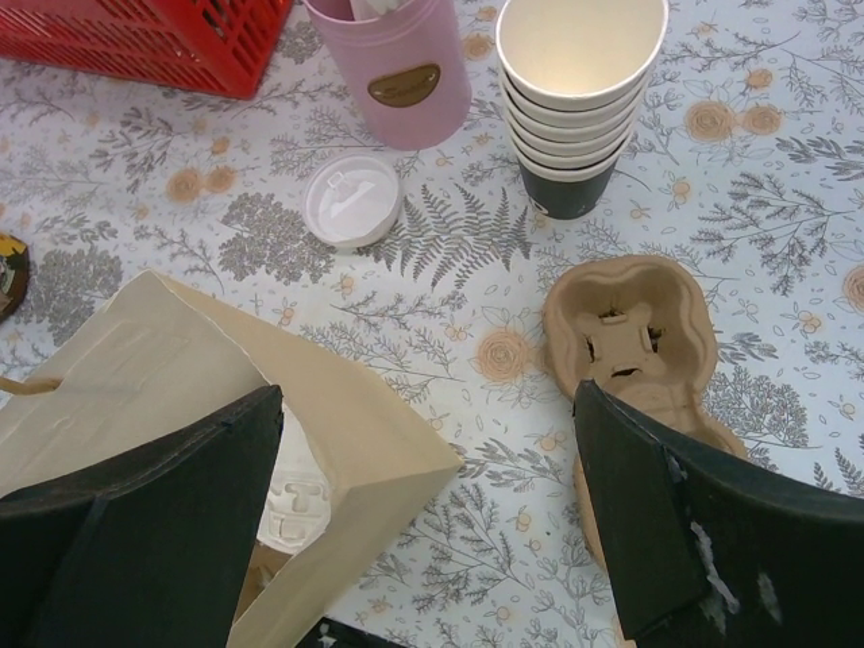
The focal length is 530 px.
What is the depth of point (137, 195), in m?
0.546
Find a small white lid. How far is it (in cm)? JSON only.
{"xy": [353, 201], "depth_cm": 48.0}
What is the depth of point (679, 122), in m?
0.449
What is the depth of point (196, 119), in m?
0.553
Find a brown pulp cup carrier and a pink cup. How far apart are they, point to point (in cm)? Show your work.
Brown pulp cup carrier: pixel (628, 327), depth ≈ 39.4 cm
Pink cup: pixel (400, 61), depth ≈ 38.7 cm
Difference in the image plane ≈ 25.8 cm
Depth difference = 39.4 - 38.7 = 0.7 cm
Straight-line distance = √(difference in the image plane² + depth difference²) = √(25.8² + 0.7²) = 25.8 cm
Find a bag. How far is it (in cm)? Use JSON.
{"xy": [166, 354], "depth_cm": 19.5}
